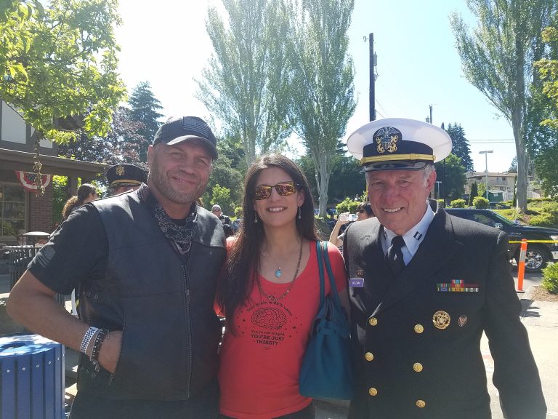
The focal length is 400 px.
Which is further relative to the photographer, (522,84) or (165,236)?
(522,84)

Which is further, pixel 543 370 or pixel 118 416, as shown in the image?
pixel 543 370

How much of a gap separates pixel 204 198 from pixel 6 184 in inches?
804

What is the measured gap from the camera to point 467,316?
1.76 metres

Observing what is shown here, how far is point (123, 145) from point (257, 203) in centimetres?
2366

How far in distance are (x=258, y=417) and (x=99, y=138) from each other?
2433cm

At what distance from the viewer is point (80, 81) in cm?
549

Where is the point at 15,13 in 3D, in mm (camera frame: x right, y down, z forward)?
(-2629, -1954, 4031)

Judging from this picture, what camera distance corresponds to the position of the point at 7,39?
4359 mm

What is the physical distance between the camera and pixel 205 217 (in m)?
2.35

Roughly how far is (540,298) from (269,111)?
61.4 ft

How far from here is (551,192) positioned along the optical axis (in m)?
24.3

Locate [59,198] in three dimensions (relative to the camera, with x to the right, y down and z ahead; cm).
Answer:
(-918, -44, 1688)

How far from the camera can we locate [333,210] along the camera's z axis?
3975cm

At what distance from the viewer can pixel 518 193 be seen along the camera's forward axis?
23125 mm

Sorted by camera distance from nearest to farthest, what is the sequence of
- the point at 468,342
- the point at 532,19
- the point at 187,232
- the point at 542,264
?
the point at 468,342
the point at 187,232
the point at 542,264
the point at 532,19

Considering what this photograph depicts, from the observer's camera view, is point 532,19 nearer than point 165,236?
No

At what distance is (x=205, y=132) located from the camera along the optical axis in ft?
7.16

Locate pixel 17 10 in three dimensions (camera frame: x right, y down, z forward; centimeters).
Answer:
(-244, -186, 377)

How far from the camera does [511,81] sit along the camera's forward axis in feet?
74.3

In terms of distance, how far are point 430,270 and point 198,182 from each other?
1242 mm

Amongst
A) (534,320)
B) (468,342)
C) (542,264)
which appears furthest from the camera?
(542,264)

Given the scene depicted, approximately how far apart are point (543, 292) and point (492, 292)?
26.7 feet
